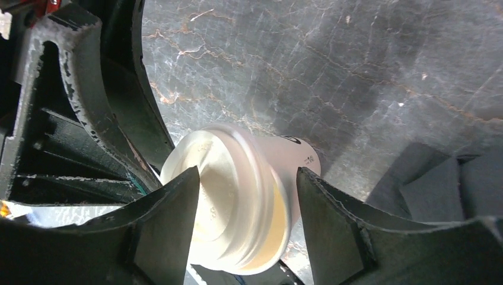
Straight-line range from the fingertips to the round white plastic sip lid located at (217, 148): 0.02 metres.
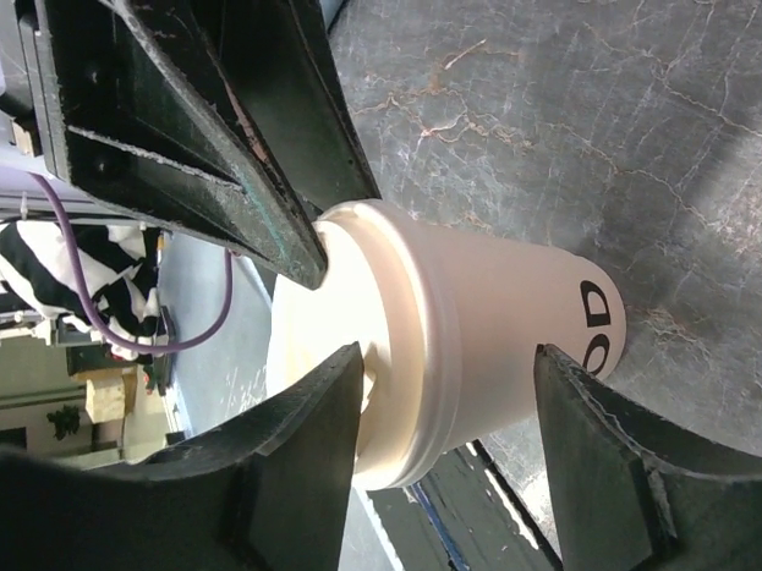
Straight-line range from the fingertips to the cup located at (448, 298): 0.02 metres.
